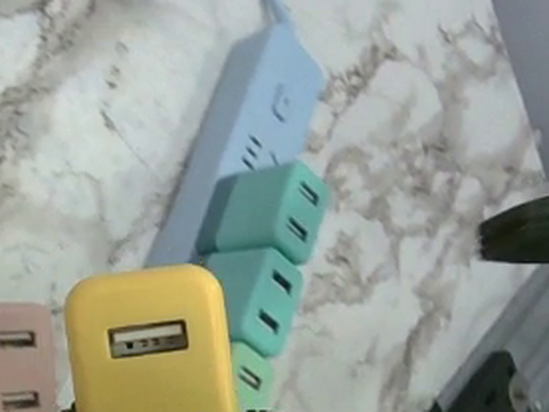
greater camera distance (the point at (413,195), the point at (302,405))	The point at (413,195).
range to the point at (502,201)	26 in.
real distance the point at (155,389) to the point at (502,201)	22 in.
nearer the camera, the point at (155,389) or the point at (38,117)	The point at (155,389).
